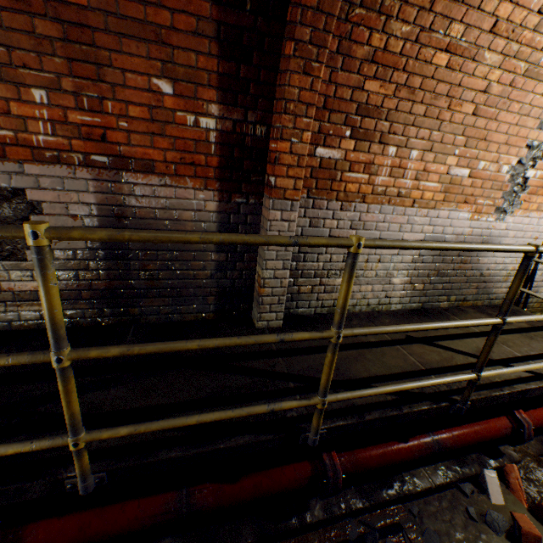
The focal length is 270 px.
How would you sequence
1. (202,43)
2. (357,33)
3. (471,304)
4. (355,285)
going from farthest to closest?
(471,304), (355,285), (357,33), (202,43)

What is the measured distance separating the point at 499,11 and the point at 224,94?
223cm

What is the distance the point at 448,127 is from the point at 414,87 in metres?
0.60

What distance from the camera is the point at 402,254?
3189mm

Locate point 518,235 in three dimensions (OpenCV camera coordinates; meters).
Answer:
(3.29, -0.48, 3.61)

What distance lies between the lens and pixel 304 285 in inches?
117

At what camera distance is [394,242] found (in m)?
1.34

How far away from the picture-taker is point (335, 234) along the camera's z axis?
9.30ft

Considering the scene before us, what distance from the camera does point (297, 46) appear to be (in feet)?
5.99

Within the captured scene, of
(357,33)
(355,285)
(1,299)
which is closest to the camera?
(357,33)

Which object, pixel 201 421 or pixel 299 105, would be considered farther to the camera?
pixel 299 105

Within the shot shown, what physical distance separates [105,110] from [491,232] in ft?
14.1

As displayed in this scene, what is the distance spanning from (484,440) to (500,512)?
1.76 feet

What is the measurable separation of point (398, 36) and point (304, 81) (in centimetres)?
88

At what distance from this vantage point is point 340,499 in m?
2.14

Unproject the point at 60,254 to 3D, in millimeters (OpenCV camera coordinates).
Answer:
(-1712, -134, 2205)

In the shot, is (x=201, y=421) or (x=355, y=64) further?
(x=355, y=64)

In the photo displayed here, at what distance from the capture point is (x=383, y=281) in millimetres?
3260

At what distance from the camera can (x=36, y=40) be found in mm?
1668

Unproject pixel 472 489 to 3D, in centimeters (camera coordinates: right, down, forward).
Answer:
(178, 193, 241)

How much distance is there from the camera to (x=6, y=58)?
5.49 feet

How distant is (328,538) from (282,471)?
637 mm

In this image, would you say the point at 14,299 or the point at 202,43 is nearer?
the point at 202,43
